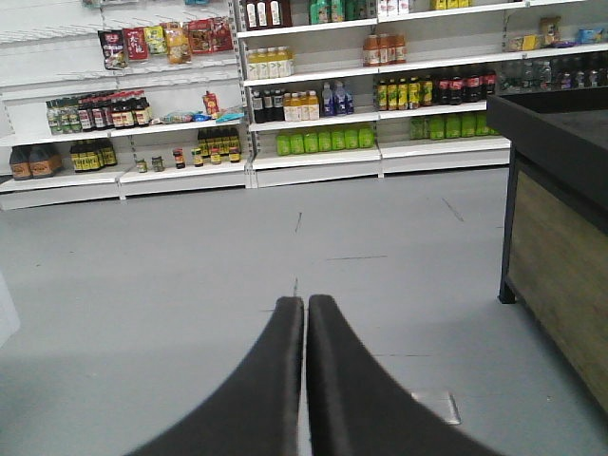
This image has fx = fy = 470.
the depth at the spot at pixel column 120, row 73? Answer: I'd say 135.1 inches.
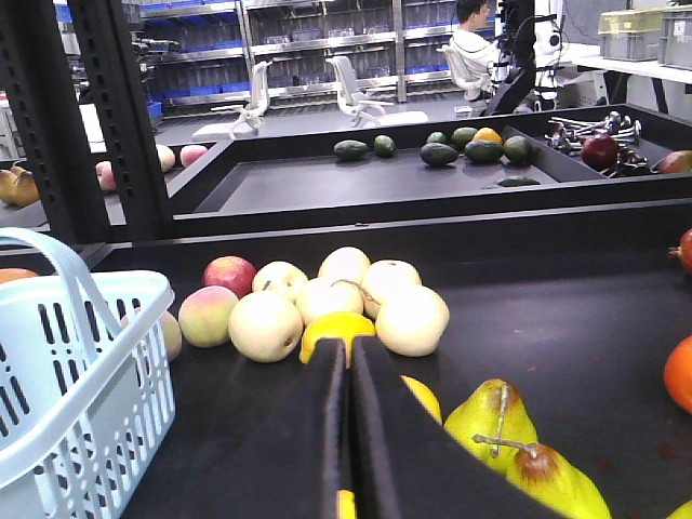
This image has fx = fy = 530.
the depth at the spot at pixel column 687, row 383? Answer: I'd say 18.5 inches.
